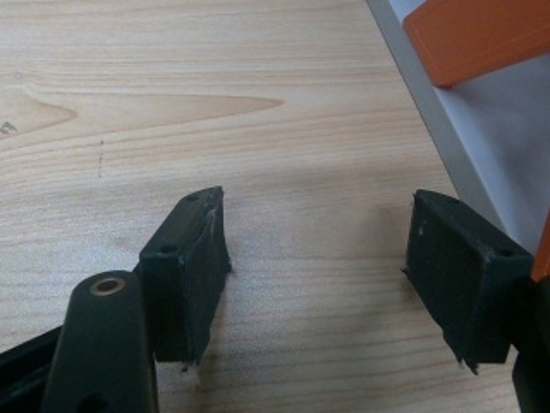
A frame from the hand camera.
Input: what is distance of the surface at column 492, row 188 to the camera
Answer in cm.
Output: 11.6 centimetres.
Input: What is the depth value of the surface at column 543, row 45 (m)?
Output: 0.090 metres.
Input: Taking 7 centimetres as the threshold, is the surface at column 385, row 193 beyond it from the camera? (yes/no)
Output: Yes.
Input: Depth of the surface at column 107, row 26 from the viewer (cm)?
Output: 15.5 centimetres.
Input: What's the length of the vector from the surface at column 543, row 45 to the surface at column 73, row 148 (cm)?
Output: 13.9 centimetres.
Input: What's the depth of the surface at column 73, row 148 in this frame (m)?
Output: 0.124 metres.
